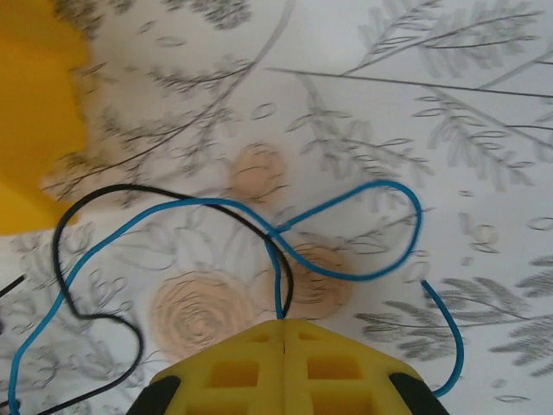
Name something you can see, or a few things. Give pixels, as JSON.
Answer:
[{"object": "blue cable", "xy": [363, 272]}, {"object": "black cable", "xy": [88, 197]}]

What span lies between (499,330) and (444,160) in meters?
0.056

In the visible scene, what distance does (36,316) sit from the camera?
12.8 cm

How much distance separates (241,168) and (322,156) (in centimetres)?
2.7

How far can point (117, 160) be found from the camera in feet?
0.383

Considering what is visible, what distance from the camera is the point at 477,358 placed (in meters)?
0.106

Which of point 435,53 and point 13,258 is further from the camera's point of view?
point 13,258

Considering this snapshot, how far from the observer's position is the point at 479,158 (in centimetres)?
10.0

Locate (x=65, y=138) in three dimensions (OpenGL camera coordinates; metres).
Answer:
(-0.067, 0.022, -0.105)

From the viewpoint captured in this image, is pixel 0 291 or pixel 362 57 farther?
pixel 0 291

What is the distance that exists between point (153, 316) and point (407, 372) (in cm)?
9.0

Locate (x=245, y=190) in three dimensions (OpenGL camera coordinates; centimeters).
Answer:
(-1.1, 0.5, -11.1)

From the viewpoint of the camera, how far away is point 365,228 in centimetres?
10.7

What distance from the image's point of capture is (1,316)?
130mm

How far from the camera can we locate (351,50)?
0.102 m

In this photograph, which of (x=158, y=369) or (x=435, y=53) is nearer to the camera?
(x=435, y=53)

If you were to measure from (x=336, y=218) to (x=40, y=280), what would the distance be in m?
0.113

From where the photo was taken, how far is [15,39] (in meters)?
0.090
